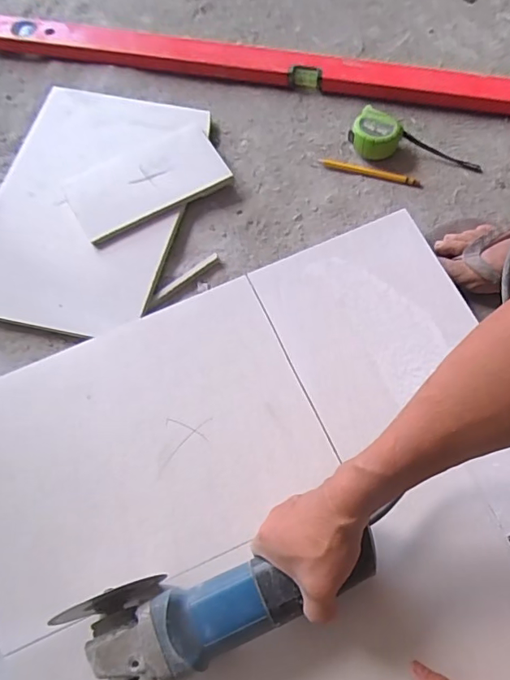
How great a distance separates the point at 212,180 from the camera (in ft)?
2.244

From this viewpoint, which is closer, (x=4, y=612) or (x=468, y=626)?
(x=468, y=626)

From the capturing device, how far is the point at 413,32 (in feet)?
2.616

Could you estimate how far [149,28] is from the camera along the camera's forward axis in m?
0.850

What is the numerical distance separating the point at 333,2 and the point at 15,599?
93.3 centimetres

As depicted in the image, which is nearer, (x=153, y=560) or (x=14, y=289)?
(x=153, y=560)

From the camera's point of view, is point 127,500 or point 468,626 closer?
point 468,626

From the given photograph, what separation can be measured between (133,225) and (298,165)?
239 millimetres

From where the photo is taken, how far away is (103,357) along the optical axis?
0.576m

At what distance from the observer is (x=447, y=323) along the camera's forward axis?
536 millimetres

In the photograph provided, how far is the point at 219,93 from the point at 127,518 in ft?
2.009

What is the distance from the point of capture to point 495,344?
0.969 ft

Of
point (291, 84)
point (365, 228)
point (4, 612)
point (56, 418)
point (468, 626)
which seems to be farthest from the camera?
point (291, 84)

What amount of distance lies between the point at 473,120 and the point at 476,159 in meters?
0.067

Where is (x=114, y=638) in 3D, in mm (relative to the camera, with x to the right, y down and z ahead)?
(-115, 246, 375)

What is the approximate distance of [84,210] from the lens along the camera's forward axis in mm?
693

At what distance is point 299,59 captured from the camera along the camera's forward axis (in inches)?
30.30

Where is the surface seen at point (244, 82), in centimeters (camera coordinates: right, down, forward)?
(-0.8, -36.0, 78.0)

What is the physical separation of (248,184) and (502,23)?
0.484 metres

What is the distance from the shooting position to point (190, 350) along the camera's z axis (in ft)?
1.832

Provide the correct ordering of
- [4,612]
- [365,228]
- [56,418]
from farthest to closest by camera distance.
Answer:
1. [365,228]
2. [56,418]
3. [4,612]

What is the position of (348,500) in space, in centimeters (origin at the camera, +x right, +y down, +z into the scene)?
(7.2, 12.5, 34.8)

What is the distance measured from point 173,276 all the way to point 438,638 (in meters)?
0.520
